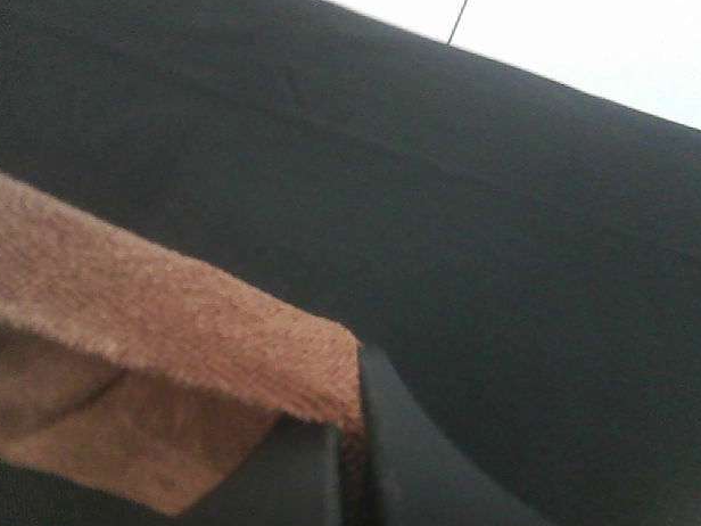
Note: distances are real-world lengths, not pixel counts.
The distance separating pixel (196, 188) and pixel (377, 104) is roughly 26.5cm.
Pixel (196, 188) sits 46.9cm from the camera.
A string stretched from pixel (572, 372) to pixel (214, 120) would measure 38.7cm.
